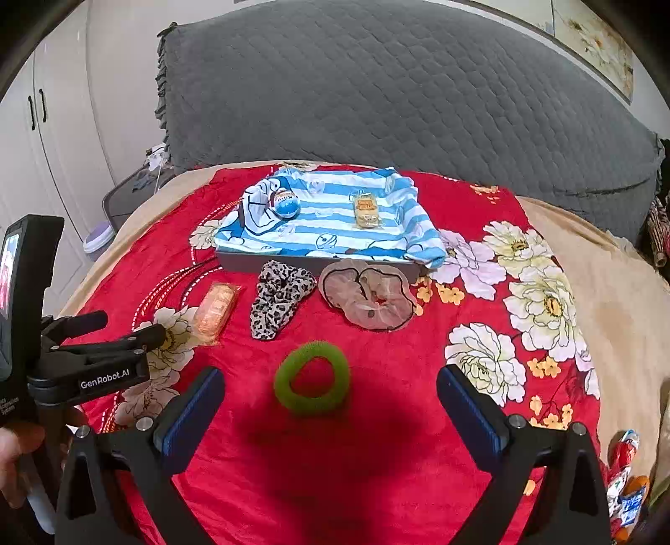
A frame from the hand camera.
From where this photo was taken, how far away is the spot at (433, 430)? 20.2 centimetres
distance the spot at (274, 129) and the spot at (493, 276) 66.6 centimetres
Which is nearest the camera out of the spot at (274, 129) and the spot at (359, 336)? The spot at (359, 336)
If you measured from the camera, would the spot at (203, 302) or the spot at (310, 139) be closer? The spot at (203, 302)
What's the spatial distance between the spot at (418, 282) and the spot at (433, 430)? 19.6 centimetres
